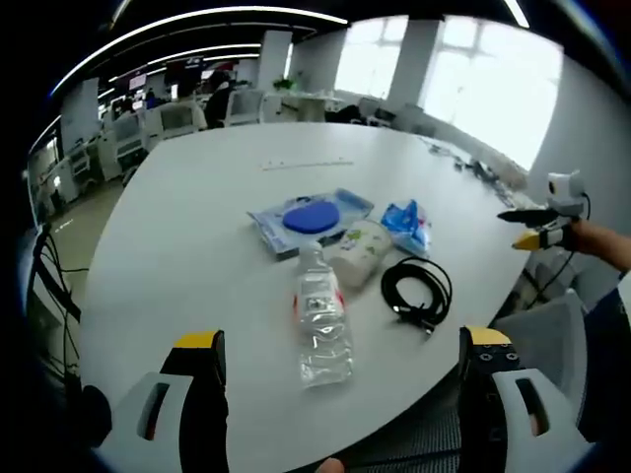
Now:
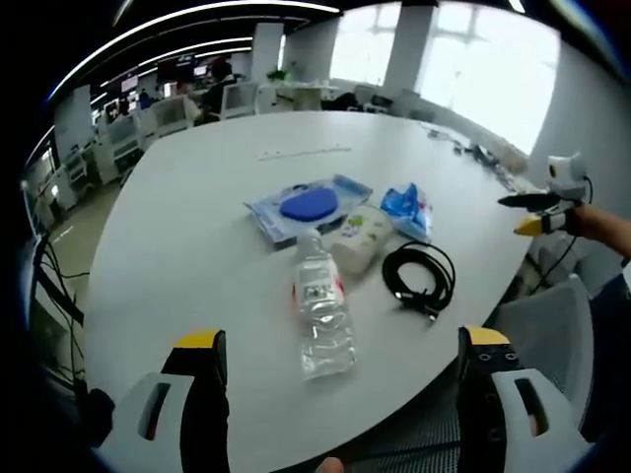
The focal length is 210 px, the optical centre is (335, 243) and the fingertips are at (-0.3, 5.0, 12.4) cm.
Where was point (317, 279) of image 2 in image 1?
[319, 291]
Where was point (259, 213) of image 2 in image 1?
[262, 223]
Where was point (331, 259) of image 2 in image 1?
[332, 272]
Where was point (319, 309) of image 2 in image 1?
[319, 320]
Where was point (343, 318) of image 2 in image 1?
[342, 329]
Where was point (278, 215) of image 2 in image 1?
[281, 226]
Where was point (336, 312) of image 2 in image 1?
[336, 324]
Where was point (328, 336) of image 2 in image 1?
[327, 346]
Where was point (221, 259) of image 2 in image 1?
[223, 266]
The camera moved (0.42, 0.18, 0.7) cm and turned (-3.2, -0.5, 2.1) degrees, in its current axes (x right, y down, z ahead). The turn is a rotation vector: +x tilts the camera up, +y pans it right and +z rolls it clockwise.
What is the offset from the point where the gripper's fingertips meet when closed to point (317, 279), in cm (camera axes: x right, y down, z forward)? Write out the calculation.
In image 1: (319, 291)
Lens distortion: small
Without the rotation = (319, 291) rotated by (3.2, 0.5, -2.1) degrees = (323, 279)
Disparity in x = 323 - 317 = 6 px, too small to triangulate
Estimated depth ≈ 20.6 cm
Right of the camera = (x - centre x) · depth / focal length = (317 - 335) · 20.6 / 210 = -1.8 cm
Down from the camera = (y - centre y) · depth / focal length = (279 - 243) · 20.6 / 210 = 3.5 cm
From the fingertips = (right, down, depth) - fingertips = (-1.8, 3.5, 20.6) - (-0.3, 5.0, 12.4) = (-1.5, -1.5, 8.2) cm
If I closed now, would that point be between the fingertips? no
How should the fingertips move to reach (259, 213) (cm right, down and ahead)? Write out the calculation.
In image 1: (262, 223)
Lens distortion: small
Without the rotation = (262, 223) rotated by (3.2, 0.5, -2.1) degrees = (263, 214)
Disparity in x = 263 - 259 = 4 px, too small to triangulate
Estimated depth ≈ 31.3 cm
Right of the camera ≈ -11.9 cm
Down from the camera ≈ -4.7 cm
From the fingertips = (right, down, depth) - fingertips = (-11.9, -4.7, 31.3) - (-0.3, 5.0, 12.4) = (-11.6, -9.7, 18.9) cm
If I closed now, would that point be between the fingertips? no
